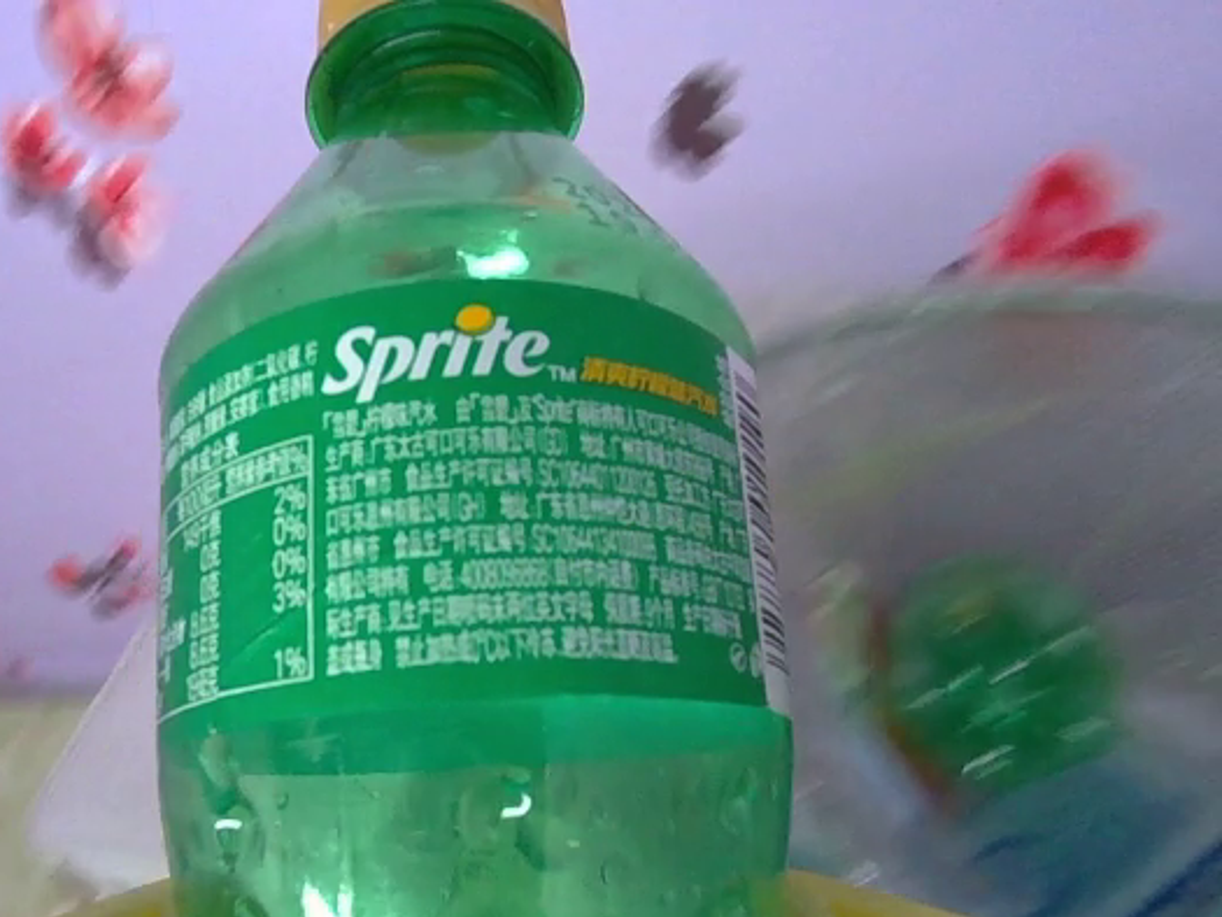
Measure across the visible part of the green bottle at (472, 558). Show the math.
True size ≈ 5.4 cm
Edges: (164, 558), (769, 558)
Size in the image = 769 − 164 = 605 px
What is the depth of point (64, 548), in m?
0.687
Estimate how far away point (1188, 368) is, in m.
0.288
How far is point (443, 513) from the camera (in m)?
0.067
